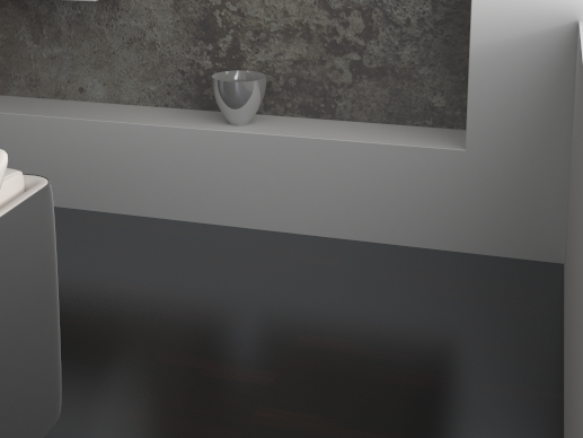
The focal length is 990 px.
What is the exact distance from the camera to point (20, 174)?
7.60ft

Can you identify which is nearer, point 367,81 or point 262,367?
point 262,367

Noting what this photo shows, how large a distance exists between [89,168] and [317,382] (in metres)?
1.62

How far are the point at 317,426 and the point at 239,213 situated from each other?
4.65 feet

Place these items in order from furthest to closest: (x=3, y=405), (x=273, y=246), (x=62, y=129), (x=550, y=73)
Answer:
(x=62, y=129) > (x=273, y=246) > (x=550, y=73) > (x=3, y=405)

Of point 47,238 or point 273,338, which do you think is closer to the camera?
point 47,238

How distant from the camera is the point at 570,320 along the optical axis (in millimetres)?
2628

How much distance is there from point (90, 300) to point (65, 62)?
1353 mm

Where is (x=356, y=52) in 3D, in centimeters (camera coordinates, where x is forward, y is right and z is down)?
(388, 26, -65)

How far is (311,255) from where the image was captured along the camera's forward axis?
369 centimetres

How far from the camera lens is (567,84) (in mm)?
3443

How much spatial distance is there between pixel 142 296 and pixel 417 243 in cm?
107

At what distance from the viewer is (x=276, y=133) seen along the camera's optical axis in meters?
3.79

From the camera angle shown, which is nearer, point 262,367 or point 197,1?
point 262,367

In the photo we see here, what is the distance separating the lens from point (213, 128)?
12.7ft

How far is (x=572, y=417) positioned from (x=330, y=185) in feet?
5.82

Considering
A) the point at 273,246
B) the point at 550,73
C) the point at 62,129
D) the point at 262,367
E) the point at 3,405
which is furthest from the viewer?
the point at 62,129

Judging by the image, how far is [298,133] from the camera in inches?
149

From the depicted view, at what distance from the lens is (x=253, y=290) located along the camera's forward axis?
3.40 m

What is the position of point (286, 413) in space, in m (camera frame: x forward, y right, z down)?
(2.69, -0.02, 0.50)

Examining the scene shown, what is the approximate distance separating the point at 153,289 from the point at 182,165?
694 millimetres

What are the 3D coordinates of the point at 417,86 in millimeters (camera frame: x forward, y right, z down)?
(3861, 490, -513)

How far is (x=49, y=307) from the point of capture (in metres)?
2.39
